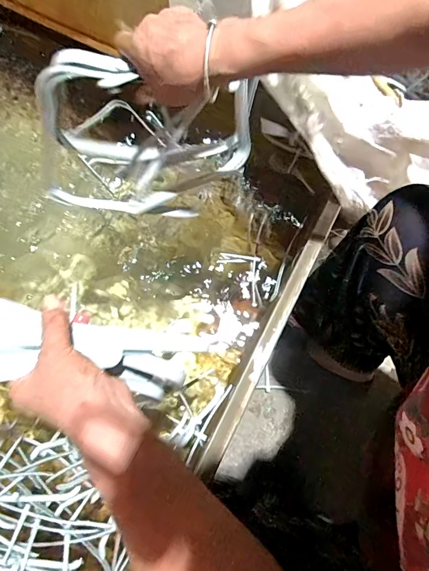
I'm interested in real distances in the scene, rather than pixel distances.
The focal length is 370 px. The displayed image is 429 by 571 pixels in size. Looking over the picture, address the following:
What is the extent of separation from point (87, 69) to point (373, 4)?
0.845 feet

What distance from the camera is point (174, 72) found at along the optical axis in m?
0.333

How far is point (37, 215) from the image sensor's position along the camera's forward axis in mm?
604

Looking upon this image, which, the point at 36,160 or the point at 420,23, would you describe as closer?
the point at 420,23

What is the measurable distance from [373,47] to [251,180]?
1.100 ft

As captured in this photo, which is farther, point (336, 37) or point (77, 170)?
point (77, 170)

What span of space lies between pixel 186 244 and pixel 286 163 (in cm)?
22.4

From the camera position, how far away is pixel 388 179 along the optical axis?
52.8 centimetres

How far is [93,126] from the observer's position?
65.9 cm

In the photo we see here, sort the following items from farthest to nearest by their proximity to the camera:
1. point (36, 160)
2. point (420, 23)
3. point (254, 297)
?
1. point (36, 160)
2. point (254, 297)
3. point (420, 23)

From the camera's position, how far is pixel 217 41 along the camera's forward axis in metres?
0.320

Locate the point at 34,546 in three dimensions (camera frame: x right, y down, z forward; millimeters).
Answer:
(-219, 318, 450)

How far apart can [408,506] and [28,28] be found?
92.6cm

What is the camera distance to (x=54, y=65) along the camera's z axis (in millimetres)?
352

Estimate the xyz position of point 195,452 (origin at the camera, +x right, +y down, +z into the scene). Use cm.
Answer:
(-2.5, 22.1, 49.0)

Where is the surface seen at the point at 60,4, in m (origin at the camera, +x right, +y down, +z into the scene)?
(-0.270, -0.494, 0.649)

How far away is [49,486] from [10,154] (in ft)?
1.723

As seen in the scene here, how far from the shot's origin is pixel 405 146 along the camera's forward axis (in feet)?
1.578

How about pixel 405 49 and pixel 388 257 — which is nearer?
pixel 405 49

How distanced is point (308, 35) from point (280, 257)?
33.3 centimetres

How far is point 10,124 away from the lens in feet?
2.143

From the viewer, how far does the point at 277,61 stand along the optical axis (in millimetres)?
313

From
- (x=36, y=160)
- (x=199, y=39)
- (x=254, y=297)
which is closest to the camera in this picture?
(x=199, y=39)
